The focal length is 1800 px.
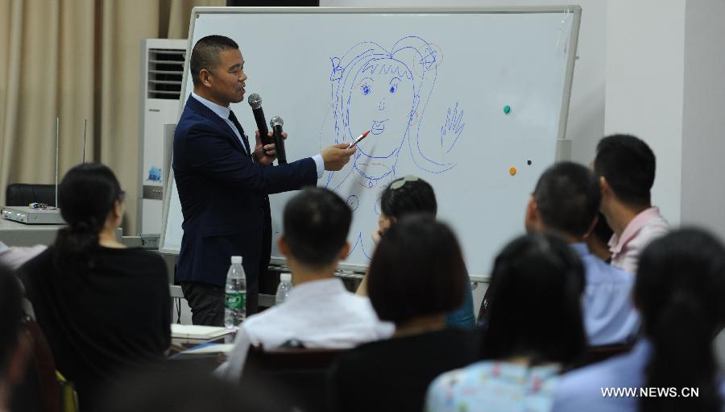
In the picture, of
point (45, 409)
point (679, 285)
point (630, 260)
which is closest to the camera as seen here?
point (679, 285)

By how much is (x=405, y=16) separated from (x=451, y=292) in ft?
14.9

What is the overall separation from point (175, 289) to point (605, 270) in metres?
5.00

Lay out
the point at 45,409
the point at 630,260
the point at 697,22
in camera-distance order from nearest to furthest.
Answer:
1. the point at 45,409
2. the point at 630,260
3. the point at 697,22

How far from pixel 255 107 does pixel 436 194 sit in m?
0.83

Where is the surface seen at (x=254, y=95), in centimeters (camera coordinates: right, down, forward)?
(-45, -46, 747)

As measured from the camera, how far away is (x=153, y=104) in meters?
10.6

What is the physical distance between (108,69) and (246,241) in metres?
4.36

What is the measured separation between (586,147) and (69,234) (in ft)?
14.7

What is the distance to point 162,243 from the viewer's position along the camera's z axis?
8.51 metres

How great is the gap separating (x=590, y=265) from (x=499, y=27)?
3.28 metres

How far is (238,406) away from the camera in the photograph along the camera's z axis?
1.41 meters

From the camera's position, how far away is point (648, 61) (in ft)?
24.0

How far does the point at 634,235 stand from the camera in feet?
17.5

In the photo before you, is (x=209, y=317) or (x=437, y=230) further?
(x=209, y=317)

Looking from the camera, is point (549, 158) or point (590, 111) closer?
point (549, 158)

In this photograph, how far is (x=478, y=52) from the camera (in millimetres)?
7449

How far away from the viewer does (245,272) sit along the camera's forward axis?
7305 millimetres

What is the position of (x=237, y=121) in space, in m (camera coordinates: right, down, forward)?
(-0.54, -0.36, 7.68)

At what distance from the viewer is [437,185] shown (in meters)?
7.49

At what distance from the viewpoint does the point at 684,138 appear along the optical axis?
23.2ft

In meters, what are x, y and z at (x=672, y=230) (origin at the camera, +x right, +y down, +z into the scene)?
(0.50, 0.04, 2.89)

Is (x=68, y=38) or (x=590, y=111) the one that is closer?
(x=590, y=111)
